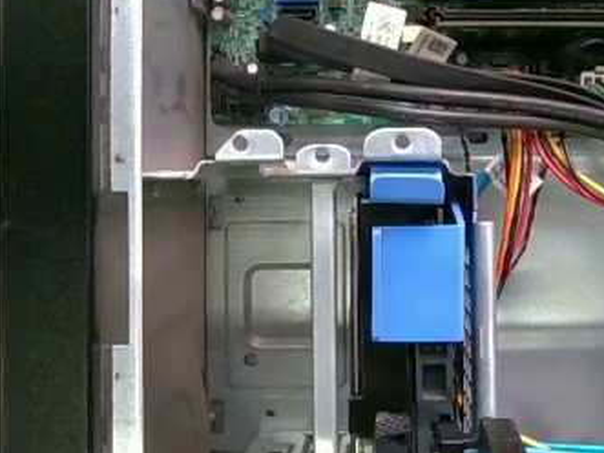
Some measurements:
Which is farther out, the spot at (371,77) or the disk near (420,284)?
spot at (371,77)

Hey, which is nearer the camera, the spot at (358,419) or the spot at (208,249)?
spot at (358,419)

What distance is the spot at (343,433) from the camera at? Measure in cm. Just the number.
17.2

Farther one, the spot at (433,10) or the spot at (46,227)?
spot at (433,10)

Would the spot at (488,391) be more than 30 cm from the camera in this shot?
no

